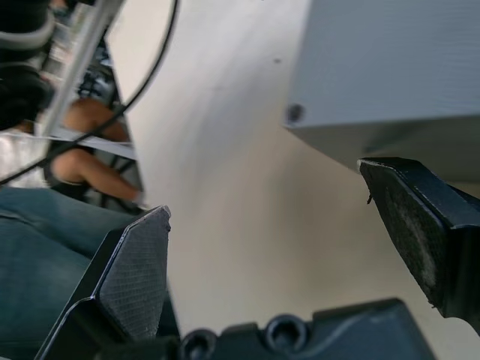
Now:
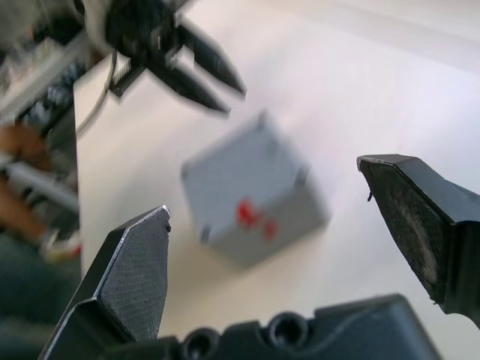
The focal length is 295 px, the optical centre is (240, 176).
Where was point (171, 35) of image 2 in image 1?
out of view
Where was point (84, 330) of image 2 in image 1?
on the gripper
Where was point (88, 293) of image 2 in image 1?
on the gripper
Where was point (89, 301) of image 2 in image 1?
on the gripper
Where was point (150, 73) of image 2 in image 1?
out of view
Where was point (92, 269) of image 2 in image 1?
on the gripper
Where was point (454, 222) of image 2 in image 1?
on the gripper
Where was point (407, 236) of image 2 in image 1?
on the gripper
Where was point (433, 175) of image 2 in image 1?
on the gripper
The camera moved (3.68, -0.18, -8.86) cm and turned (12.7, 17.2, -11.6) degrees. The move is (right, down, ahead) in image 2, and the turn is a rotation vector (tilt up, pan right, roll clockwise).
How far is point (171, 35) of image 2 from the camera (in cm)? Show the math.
In image 1: out of view, so can't triangulate
Estimated depth ≈ 23.8 cm
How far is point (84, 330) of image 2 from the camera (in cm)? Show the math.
In image 1: it moves with the camera, so can't triangulate
Estimated depth ≈ 6.1 cm
